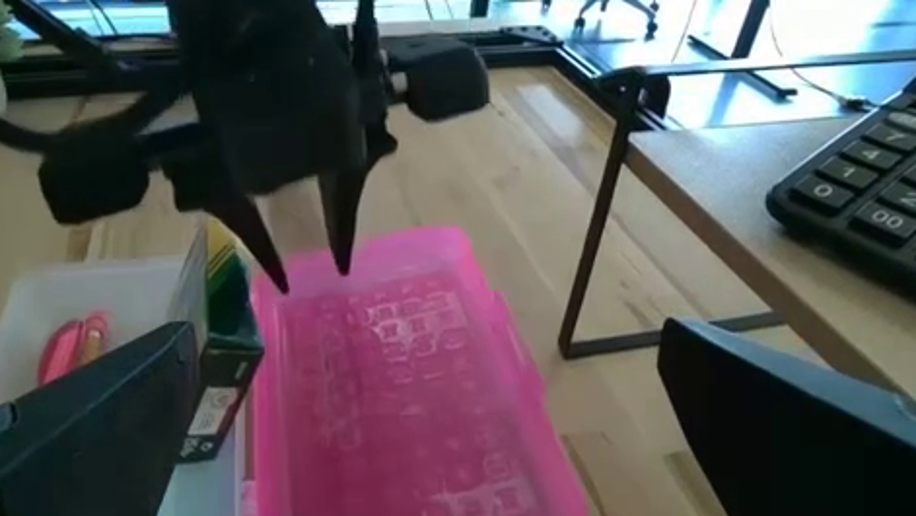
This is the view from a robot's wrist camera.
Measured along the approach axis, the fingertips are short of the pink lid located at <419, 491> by 0.14 meters.
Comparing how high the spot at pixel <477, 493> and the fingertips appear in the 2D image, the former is lower.
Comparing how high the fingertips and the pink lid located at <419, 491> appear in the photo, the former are higher.
